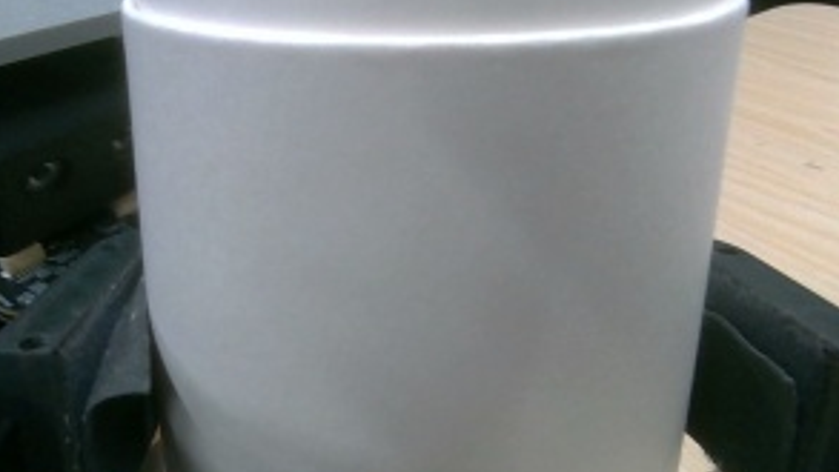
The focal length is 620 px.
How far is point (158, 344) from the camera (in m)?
0.069
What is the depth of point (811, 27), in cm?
46.2
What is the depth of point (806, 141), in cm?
34.6
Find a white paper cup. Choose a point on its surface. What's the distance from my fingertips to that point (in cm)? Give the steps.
Where the fingertips would meet: at (397, 253), depth: about 11.2 cm
White paper cup: at (428, 153), depth: about 4.7 cm
Forward = object depth - fingertip depth = 4.7 - 11.2 = -6.5 cm
Right of the fingertips: about -0.3 cm
Down from the fingertips: about -1.1 cm
Distance = sqrt(forward^2 + right^2 + down^2) = sqrt((-6.5)^2 + (-0.3)^2 + (-1.1)^2) = 6.6 cm
